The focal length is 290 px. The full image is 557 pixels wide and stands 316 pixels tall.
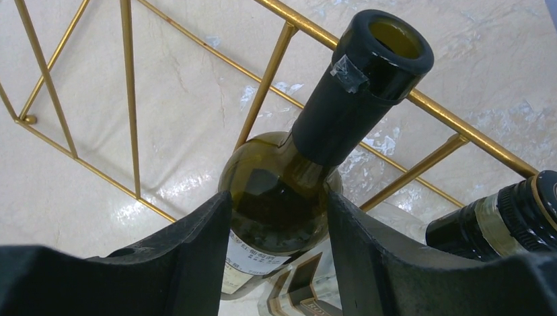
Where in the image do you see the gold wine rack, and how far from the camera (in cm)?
(130, 98), 20.4 cm

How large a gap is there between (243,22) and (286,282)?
0.889 ft

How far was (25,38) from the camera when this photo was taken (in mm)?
346

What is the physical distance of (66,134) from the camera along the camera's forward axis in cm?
29.5

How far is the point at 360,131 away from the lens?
0.107 m

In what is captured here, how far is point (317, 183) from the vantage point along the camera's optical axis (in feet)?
0.442

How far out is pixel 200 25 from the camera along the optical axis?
329 millimetres

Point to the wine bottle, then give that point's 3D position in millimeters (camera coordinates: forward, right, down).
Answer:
(307, 151), at (122, 12, -2)

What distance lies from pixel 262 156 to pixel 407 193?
0.237 meters

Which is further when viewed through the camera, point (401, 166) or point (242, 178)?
point (401, 166)

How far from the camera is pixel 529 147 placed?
1.012ft

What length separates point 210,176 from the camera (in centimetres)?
33.8

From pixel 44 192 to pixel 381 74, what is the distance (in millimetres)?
420

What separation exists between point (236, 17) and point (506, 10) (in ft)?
0.944

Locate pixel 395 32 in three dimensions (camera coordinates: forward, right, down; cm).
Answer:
(9.7, 3.9, -4.2)

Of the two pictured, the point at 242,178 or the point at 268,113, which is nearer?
the point at 242,178

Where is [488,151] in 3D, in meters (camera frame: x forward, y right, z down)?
(0.114, 0.083, -0.002)

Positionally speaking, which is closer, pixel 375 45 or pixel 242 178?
pixel 375 45

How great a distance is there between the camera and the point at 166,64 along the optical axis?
33.5 cm
